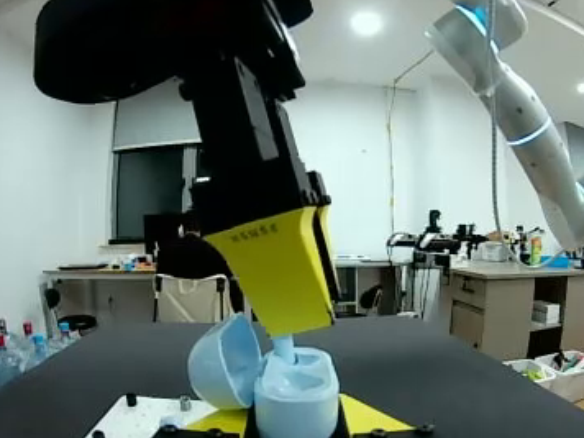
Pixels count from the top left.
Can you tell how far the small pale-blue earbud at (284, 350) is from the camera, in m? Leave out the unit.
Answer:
0.103
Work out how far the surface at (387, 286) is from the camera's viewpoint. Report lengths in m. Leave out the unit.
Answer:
2.544
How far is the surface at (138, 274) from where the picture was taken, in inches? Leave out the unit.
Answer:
84.9
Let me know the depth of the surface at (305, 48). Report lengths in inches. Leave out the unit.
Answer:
100.9
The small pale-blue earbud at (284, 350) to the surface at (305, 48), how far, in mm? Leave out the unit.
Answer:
2850
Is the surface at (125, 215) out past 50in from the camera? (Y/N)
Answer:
Y
